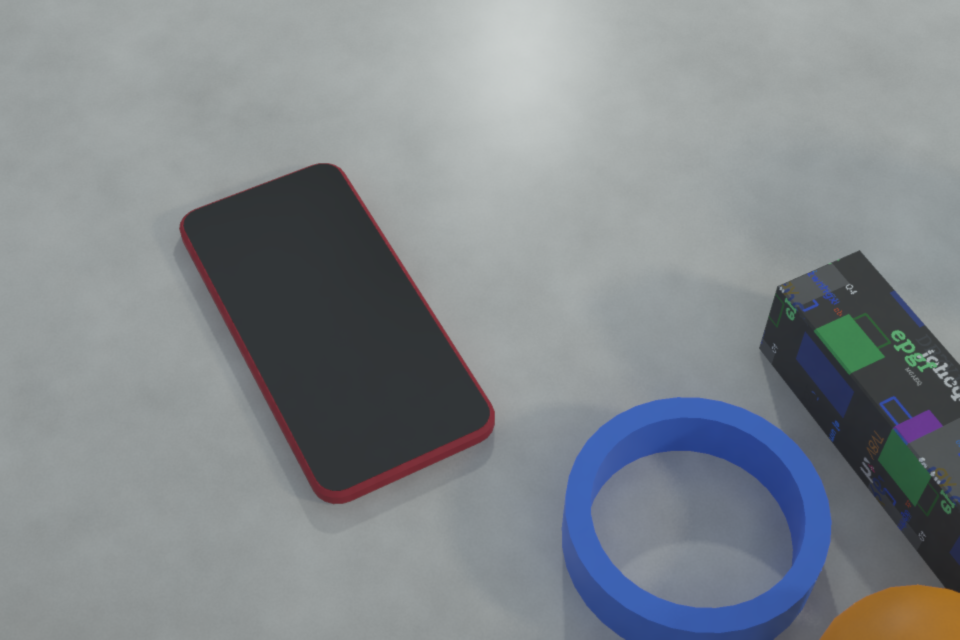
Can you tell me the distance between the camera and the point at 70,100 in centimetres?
64.3

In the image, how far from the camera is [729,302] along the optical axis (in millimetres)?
576

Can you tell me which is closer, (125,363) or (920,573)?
(920,573)

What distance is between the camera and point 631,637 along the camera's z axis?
484 mm

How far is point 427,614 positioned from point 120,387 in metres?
0.157

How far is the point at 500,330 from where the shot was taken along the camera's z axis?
1.860ft

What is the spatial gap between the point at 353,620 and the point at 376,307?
0.435 feet

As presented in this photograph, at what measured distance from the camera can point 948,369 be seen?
505 mm

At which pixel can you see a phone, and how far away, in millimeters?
(335,332), 556 millimeters

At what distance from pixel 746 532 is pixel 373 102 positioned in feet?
0.874

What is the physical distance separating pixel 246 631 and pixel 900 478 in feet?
0.786

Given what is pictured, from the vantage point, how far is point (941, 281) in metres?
0.583

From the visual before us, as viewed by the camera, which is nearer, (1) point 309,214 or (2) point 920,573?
(2) point 920,573

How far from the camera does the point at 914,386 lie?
1.642ft

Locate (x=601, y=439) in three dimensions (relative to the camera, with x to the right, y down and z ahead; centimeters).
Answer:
(4.5, 4.4, 50.9)

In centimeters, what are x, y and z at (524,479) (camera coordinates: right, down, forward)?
(1.7, 6.0, 52.6)

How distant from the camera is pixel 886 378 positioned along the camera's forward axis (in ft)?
1.649

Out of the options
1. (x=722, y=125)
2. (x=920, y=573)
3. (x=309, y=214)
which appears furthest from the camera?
(x=722, y=125)
